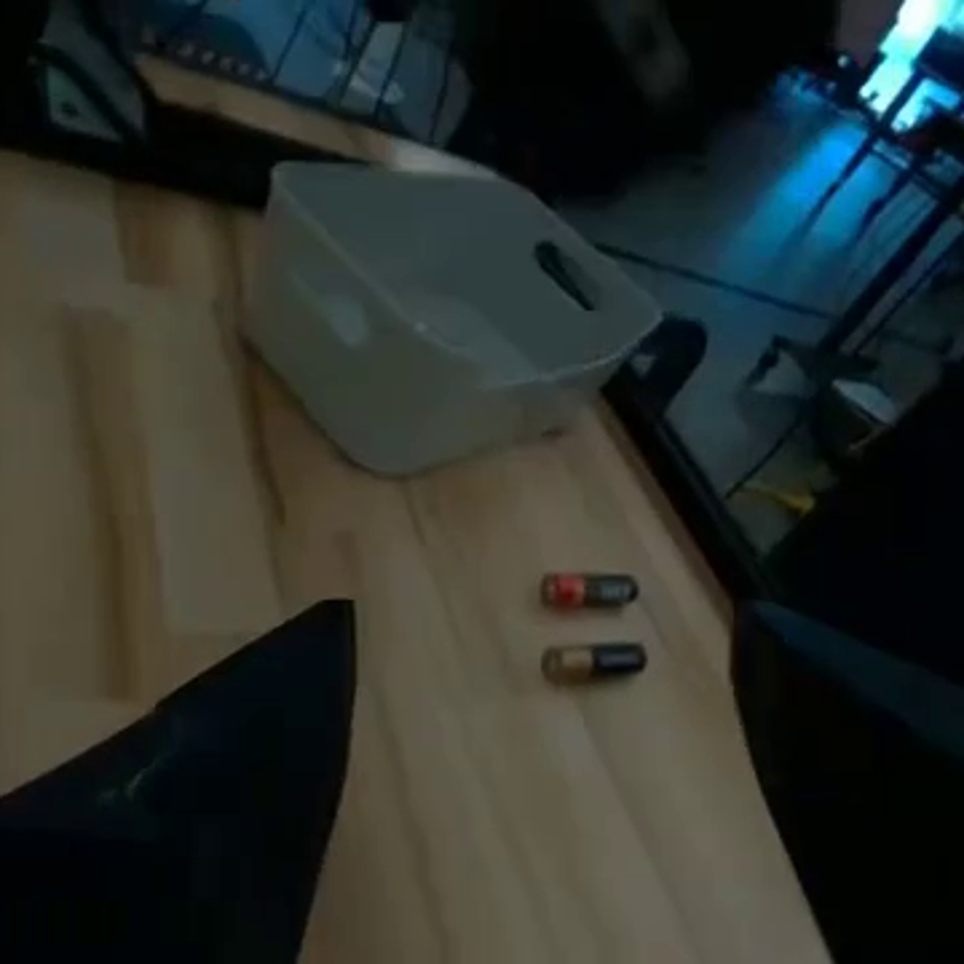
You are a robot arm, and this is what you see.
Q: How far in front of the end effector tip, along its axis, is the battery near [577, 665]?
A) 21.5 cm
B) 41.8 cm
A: A
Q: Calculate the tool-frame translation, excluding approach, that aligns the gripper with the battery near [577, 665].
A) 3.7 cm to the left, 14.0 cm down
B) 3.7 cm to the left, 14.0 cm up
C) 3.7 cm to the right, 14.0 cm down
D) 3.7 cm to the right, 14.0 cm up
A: C
